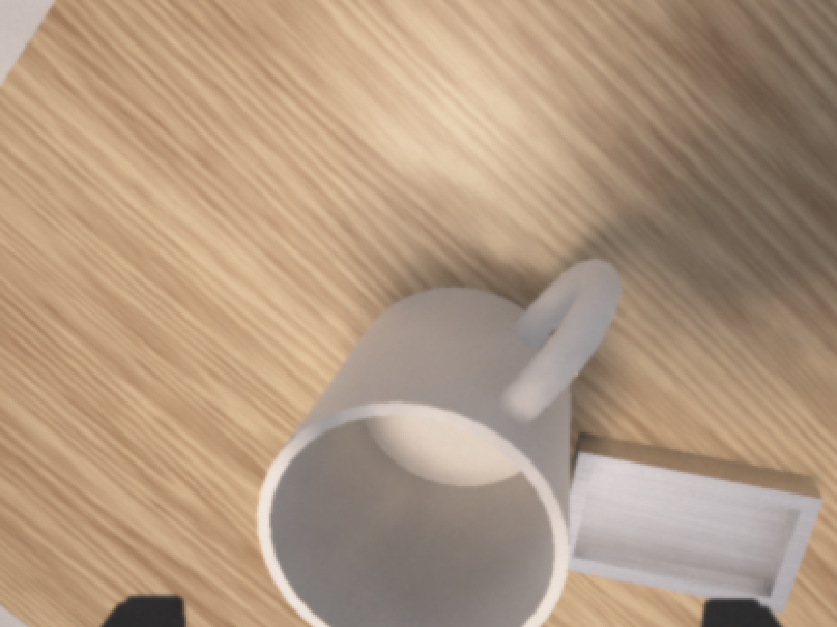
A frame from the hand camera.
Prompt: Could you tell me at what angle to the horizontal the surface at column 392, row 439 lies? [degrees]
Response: 1

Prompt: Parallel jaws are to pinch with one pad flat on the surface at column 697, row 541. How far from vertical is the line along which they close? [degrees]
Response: 0

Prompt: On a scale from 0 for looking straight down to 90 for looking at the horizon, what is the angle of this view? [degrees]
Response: 23

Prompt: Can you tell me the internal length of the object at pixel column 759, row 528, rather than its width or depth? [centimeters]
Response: 6.6

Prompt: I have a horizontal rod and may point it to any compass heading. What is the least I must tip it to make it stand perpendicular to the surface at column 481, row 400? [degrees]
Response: 0

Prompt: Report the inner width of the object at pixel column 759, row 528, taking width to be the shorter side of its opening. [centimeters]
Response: 3.5

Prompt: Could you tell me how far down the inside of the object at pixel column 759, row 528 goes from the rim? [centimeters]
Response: 0.8

